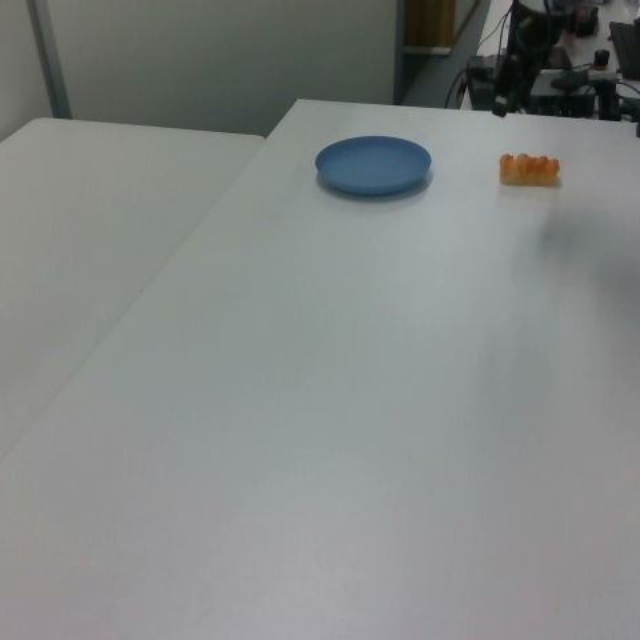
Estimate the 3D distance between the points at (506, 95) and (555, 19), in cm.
12.3
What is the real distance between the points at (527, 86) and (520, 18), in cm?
15.2
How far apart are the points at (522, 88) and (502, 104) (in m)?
0.101
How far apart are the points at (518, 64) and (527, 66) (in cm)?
4.6
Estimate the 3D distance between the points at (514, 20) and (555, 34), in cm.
6.4
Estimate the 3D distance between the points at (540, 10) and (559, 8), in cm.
2.6
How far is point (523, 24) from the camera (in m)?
1.202
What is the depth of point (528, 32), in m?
1.202
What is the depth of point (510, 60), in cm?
121.0
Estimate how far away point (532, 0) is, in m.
1.168
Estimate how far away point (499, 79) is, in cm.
123.0
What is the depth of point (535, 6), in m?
1.169
